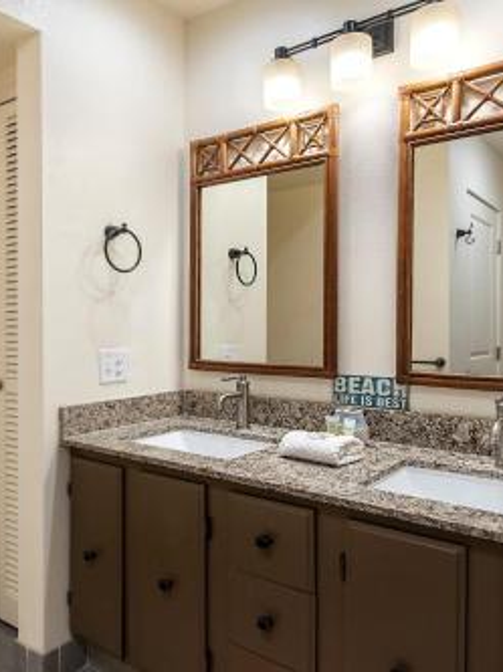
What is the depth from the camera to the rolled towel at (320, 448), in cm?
164.3
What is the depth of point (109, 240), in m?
2.088
